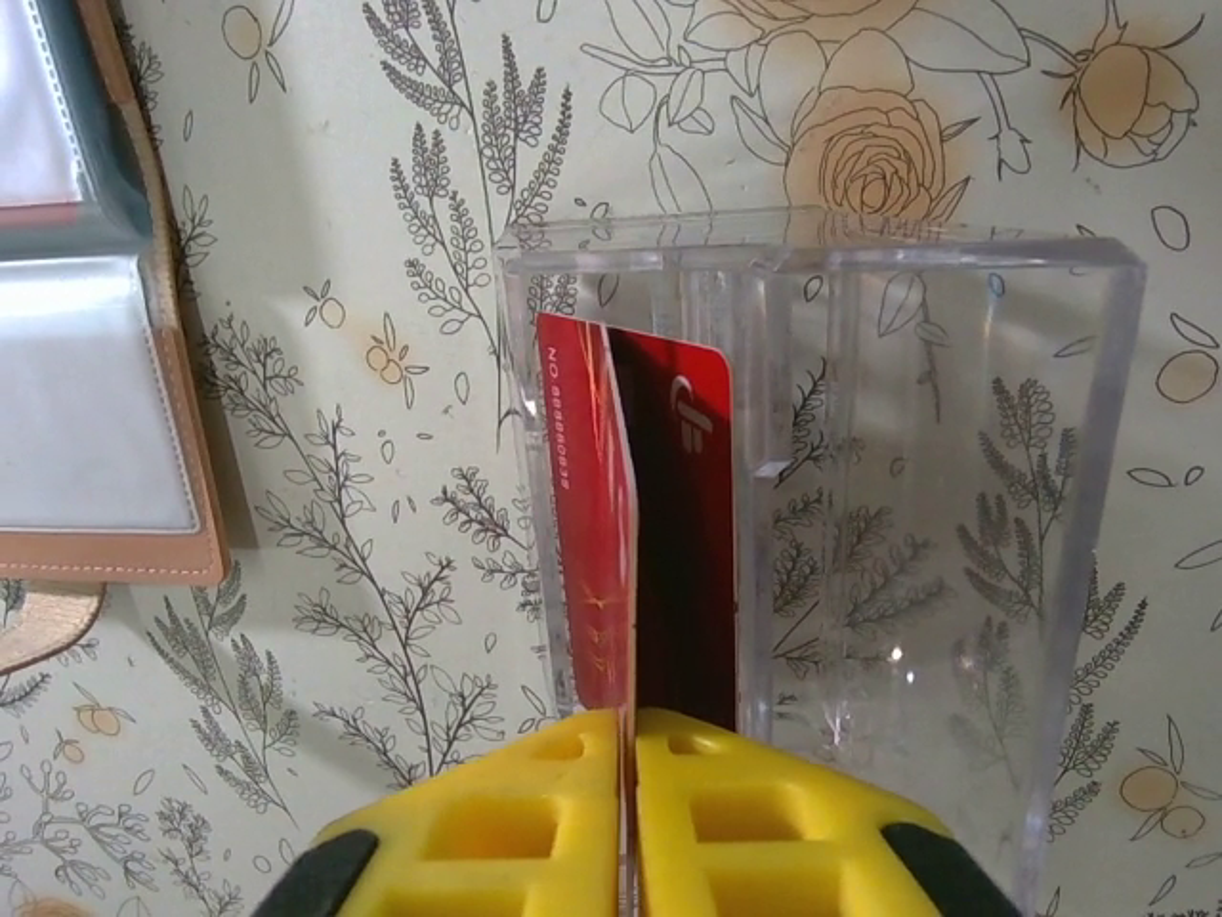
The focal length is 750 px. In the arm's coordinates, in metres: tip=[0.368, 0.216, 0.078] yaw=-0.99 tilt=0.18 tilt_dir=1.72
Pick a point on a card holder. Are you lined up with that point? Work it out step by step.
Card holder: pixel (107, 491)
Where the gripper would land: (671, 518)
Error right in the picture ≈ -0.125 m
Error up in the picture ≈ 0.003 m
Picture right, in the arm's axes = (cos(yaw), sin(yaw)) = (cos(-0.99), sin(-0.99)) = (0.549, -0.836)
Picture up, in the arm's axes = (-sin(yaw), cos(yaw)) = (0.836, 0.549)
Move = error right * picture right + error up * picture up = -0.125 * (0.549, -0.836) + 0.003 * (0.836, 0.549) = (-0.066, 0.106) m
New position = tip + move = (0.368, 0.216) + (-0.066, 0.106) = (0.302, 0.322) m
Distance to move = sqrt((-0.066)^2 + 0.106^2) = 0.125 m
Lined up (within 0.02 m)? 0.125 >= 0.02, so no
